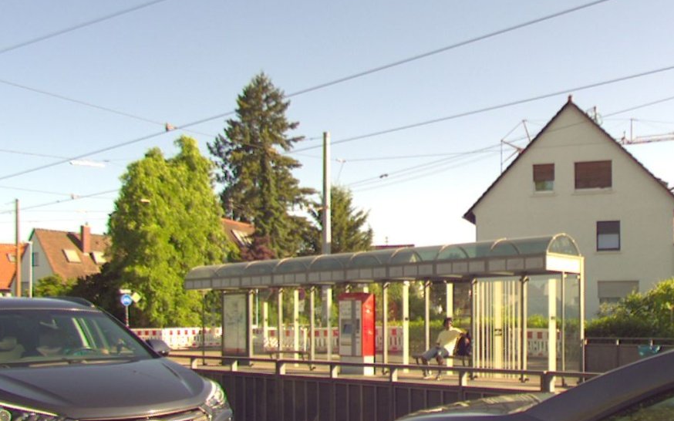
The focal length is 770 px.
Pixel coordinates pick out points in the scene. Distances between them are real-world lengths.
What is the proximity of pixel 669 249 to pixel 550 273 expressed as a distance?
2084 cm

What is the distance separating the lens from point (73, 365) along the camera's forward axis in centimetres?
587

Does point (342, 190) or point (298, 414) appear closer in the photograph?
point (298, 414)

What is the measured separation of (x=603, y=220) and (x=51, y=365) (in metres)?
32.5

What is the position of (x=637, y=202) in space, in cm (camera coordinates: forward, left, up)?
(3441, -1382, 41)

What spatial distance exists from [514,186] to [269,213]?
24.4 meters

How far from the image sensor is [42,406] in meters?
4.87

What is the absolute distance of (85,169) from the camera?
126 ft

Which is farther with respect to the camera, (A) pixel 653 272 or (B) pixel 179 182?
(B) pixel 179 182

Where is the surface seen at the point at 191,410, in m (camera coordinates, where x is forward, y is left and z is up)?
(5.36, 1.00, -1.35)

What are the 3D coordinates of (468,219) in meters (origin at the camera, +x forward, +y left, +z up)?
(37.74, -6.53, -0.41)

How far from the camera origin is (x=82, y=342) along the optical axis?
7.27m

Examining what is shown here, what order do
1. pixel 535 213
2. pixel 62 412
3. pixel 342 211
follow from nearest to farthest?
pixel 62 412
pixel 535 213
pixel 342 211

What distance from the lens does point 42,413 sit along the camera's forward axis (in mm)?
4782

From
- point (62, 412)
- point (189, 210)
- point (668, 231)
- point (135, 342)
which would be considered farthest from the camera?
point (189, 210)

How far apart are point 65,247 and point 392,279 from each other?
65.1m

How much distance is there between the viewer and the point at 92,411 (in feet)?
15.9

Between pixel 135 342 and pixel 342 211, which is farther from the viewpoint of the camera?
pixel 342 211

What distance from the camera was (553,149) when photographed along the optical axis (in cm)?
3624

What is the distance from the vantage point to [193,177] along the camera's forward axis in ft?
165

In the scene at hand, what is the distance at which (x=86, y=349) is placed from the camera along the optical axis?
23.8ft

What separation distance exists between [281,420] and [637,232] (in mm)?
30875

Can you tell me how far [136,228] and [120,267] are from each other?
2390 mm
